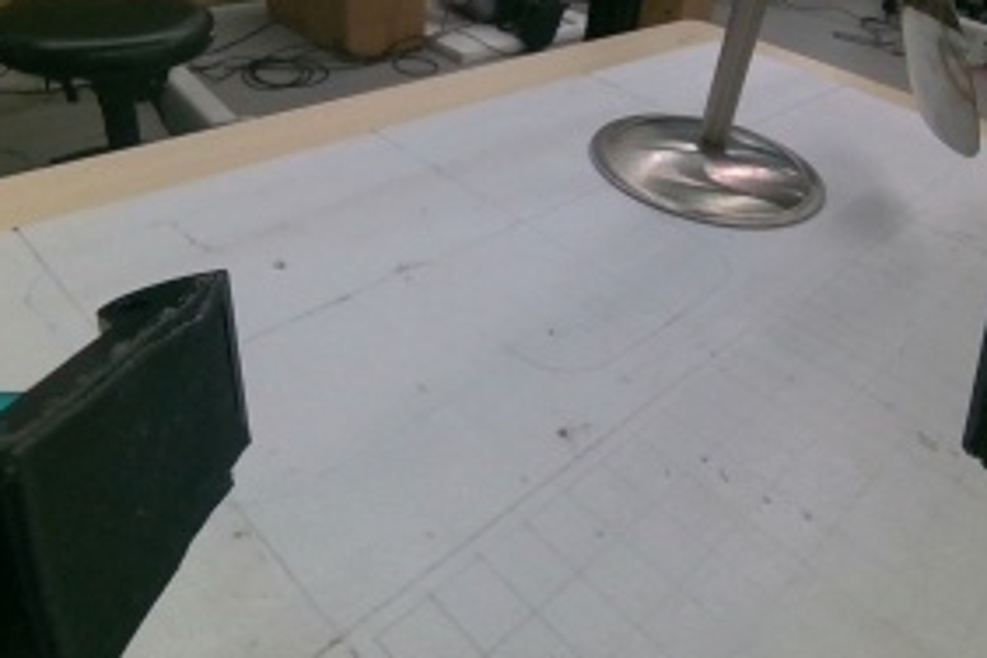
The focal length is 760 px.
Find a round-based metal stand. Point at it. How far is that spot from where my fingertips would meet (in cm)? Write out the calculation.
Where the fingertips would meet: pixel (593, 312), depth ≈ 11.4 cm
Round-based metal stand: pixel (743, 183), depth ≈ 46.2 cm
Ahead = object depth - fingertip depth = 46.2 - 11.4 = 34.8 cm
Right of the fingertips ≈ 12.1 cm
Down from the fingertips ≈ -5.5 cm
Total distance = √(ahead² + right² + down²) = √(34.8² + 12.1² + (-5.5)²) = 37.3 cm
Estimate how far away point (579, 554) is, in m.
0.241
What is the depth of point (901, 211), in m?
0.472
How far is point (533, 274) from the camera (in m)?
0.366
